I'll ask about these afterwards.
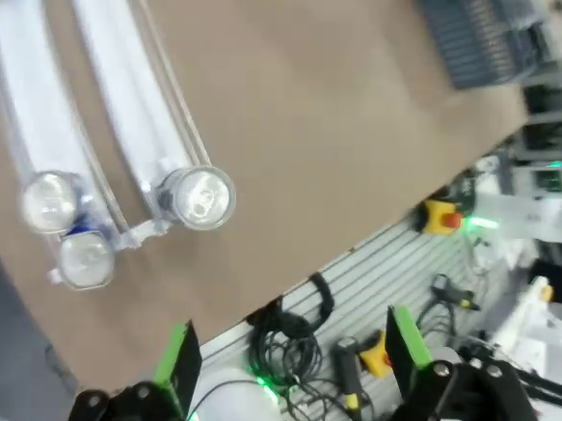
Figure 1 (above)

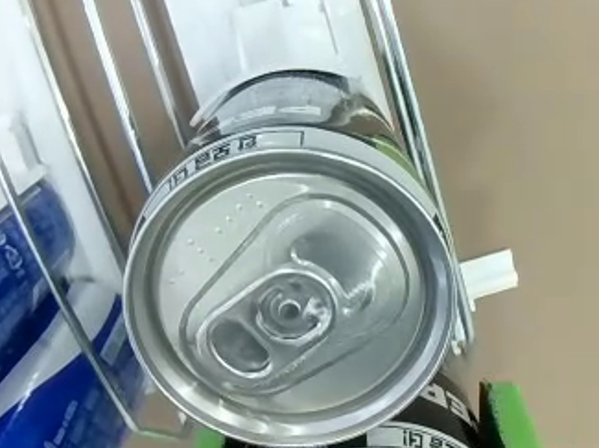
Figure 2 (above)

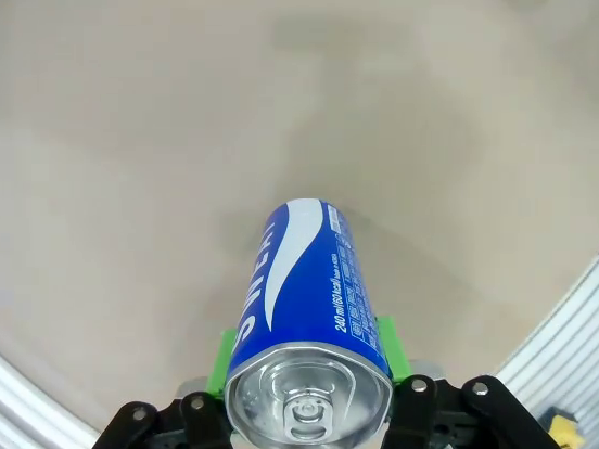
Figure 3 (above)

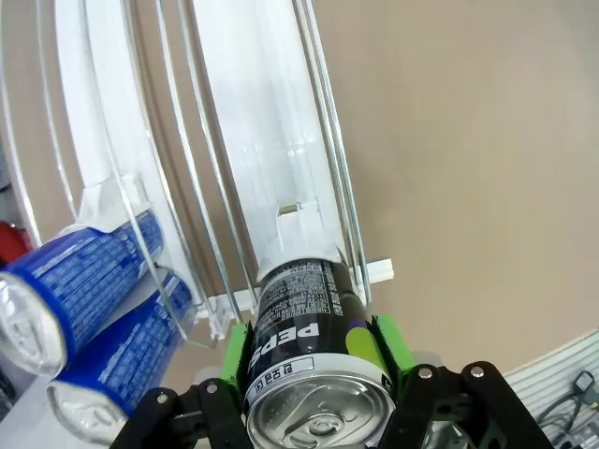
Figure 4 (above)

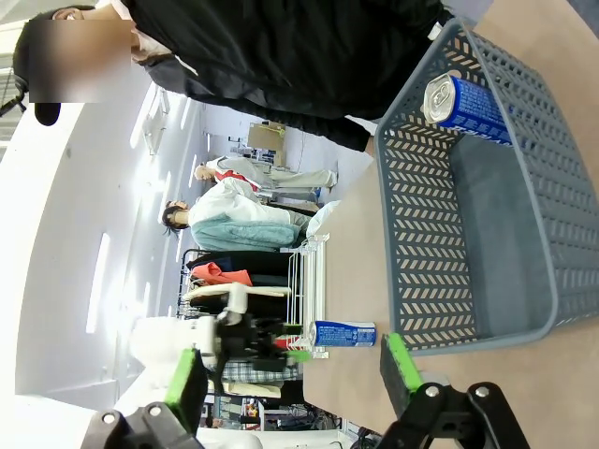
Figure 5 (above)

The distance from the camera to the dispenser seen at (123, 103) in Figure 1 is 0.376 m.
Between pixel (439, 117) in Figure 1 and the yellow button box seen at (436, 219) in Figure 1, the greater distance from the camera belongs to the yellow button box seen at (436, 219) in Figure 1.
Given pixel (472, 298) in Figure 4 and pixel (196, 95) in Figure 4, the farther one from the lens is pixel (472, 298) in Figure 4.
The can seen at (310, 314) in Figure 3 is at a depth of 0.115 m.
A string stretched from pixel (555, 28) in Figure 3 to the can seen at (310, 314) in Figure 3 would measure 0.244 m.
